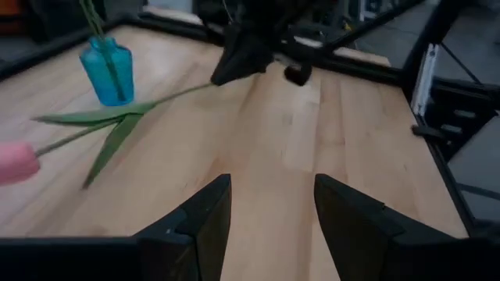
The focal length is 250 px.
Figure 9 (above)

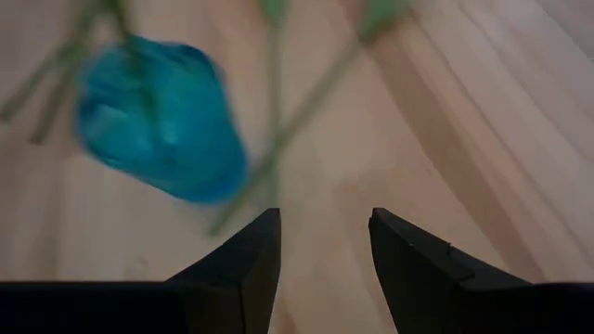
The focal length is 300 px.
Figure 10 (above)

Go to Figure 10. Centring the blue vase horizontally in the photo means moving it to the right.
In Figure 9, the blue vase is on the left.
